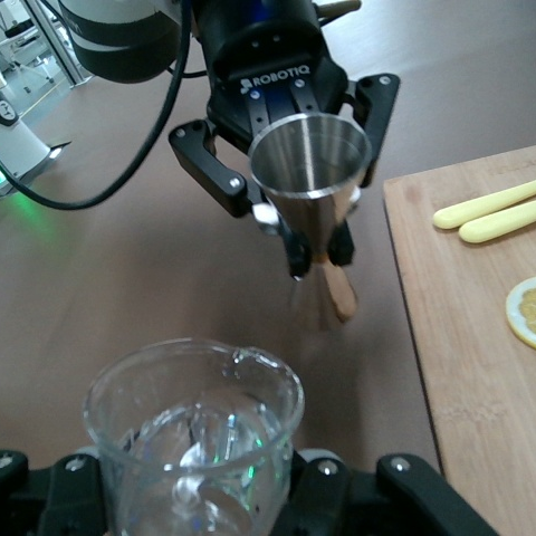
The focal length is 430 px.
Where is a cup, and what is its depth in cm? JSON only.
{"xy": [191, 419], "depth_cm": 16.2}
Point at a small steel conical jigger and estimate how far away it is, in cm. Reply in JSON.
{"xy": [310, 156], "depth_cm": 19.3}
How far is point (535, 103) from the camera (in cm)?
43.5
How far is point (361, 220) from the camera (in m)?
0.401
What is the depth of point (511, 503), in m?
0.192
